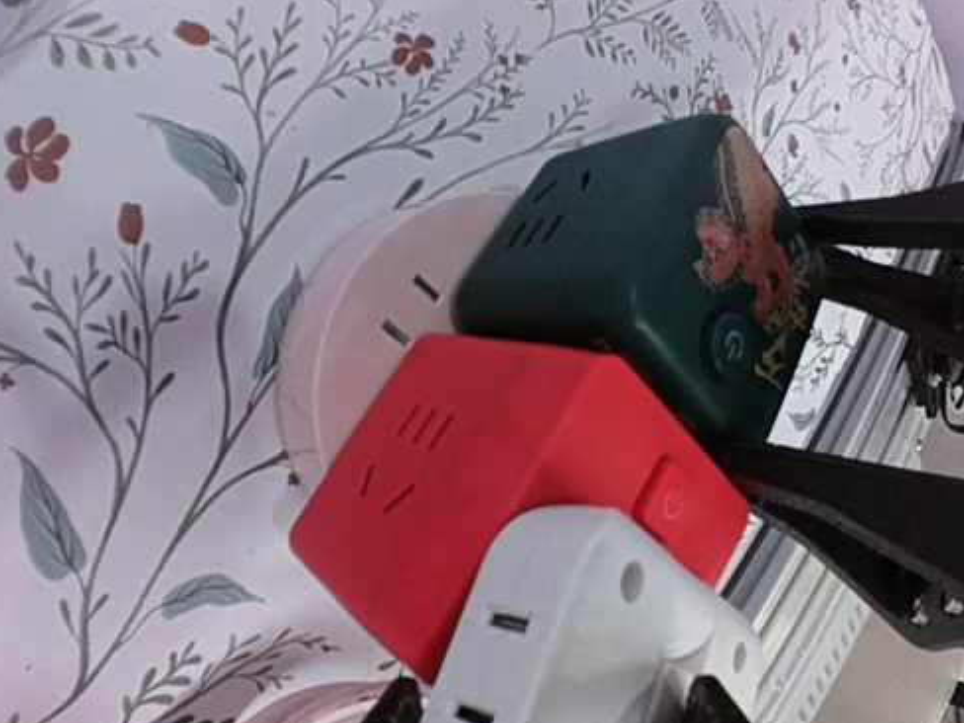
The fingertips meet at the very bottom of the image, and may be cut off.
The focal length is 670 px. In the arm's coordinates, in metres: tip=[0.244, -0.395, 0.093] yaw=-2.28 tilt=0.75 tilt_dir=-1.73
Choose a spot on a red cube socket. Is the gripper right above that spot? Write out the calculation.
Red cube socket: at (484, 431)
Spot straight below the gripper: (552, 712)
Offset right in the picture ~ 0.003 m
Offset up in the picture ~ 0.041 m
Picture right, in the arm's axes = (cos(yaw), sin(yaw)) = (cos(-2.28), sin(-2.28)) = (-0.651, -0.759)
Picture up, in the arm's axes = (-sin(yaw), cos(yaw)) = (0.759, -0.651)
Move = offset right * picture right + offset up * picture up = 0.003 * (-0.651, -0.759) + 0.041 * (0.759, -0.651) = (0.029, -0.029) m
New position = tip + move = (0.244, -0.395) + (0.029, -0.029) = (0.273, -0.424) m
Length of the move = sqrt(0.029**2 + (-0.029)**2) = 0.041 m
Lined up (within 0.02 m)? 0.041 >= 0.02, so no
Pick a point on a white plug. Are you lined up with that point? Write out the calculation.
White plug: at (585, 639)
Spot straight below the gripper: (552, 712)
Offset right in the picture ~ -0.006 m, ignoring height (the point only appears right of the landing spot because of the viewpoint)
Offset up in the picture ~ 0.021 m
Picture right, in the arm's axes = (cos(yaw), sin(yaw)) = (cos(-2.28), sin(-2.28)) = (-0.651, -0.759)
Picture up, in the arm's axes = (-sin(yaw), cos(yaw)) = (0.759, -0.651)
Move = offset right * picture right + offset up * picture up = -0.006 * (-0.651, -0.759) + 0.021 * (0.759, -0.651) = (0.020, -0.009) m
New position = tip + move = (0.244, -0.395) + (0.020, -0.009) = (0.264, -0.404) m
Length of the move = sqrt(0.020**2 + (-0.009)**2) = 0.022 m
Lined up (within 0.02 m)? 0.022 >= 0.02, so no
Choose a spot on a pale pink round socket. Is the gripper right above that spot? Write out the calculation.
Pale pink round socket: at (380, 293)
Spot straight below the gripper: (552, 712)
Offset right in the picture ~ 0.005 m, ignoring height (the point only appears left of the landing spot because of the viewpoint)
Offset up in the picture ~ 0.065 m
Picture right, in the arm's axes = (cos(yaw), sin(yaw)) = (cos(-2.28), sin(-2.28)) = (-0.651, -0.759)
Picture up, in the arm's axes = (-sin(yaw), cos(yaw)) = (0.759, -0.651)
Move = offset right * picture right + offset up * picture up = 0.005 * (-0.651, -0.759) + 0.065 * (0.759, -0.651) = (0.046, -0.046) m
New position = tip + move = (0.244, -0.395) + (0.046, -0.046) = (0.290, -0.441) m
Length of the move = sqrt(0.046**2 + (-0.046)**2) = 0.065 m
Lined up (within 0.02 m)? 0.065 >= 0.02, so no
